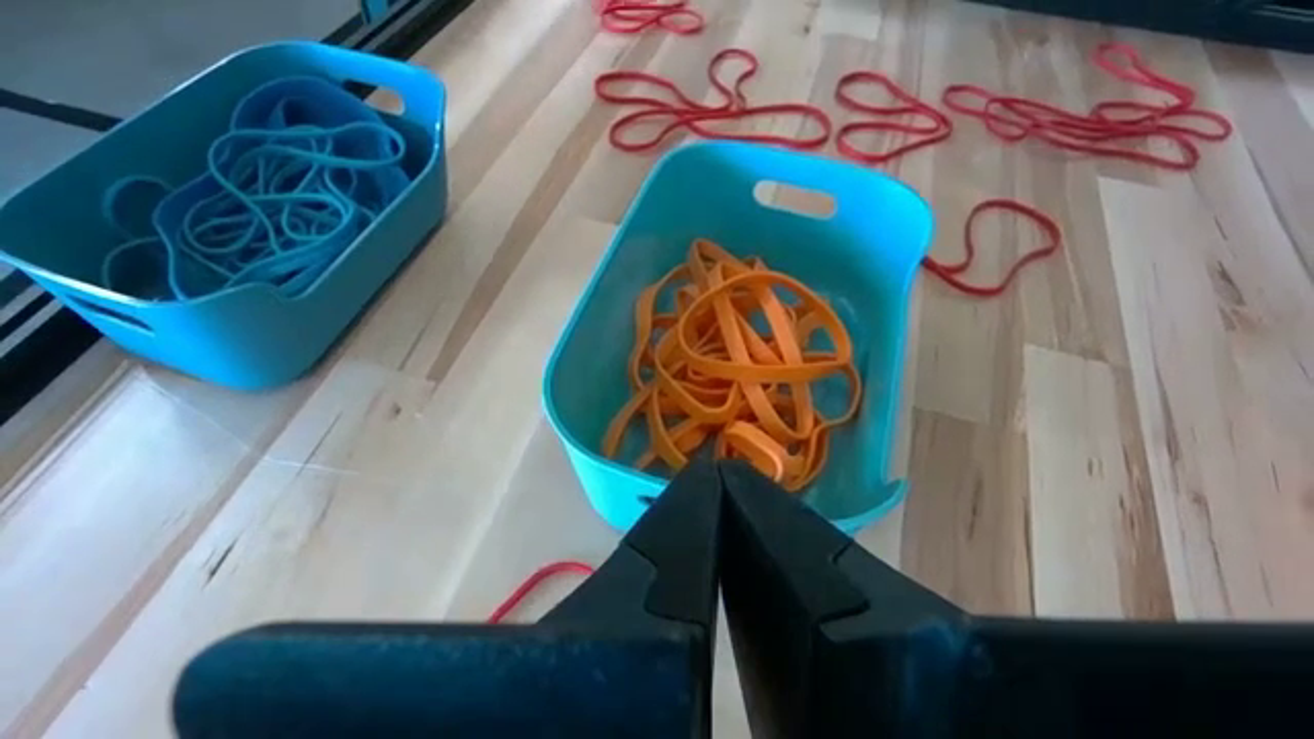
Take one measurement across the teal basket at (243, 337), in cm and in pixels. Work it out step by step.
Physical size ~ 15.3 cm
Opposite edges: (97, 327), (443, 91)
Size in pixels = sqrt((443 - 97)**2 + (327 - 91)**2) = 419 px
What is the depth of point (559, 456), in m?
0.24
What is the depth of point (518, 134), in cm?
36.1
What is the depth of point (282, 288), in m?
0.23
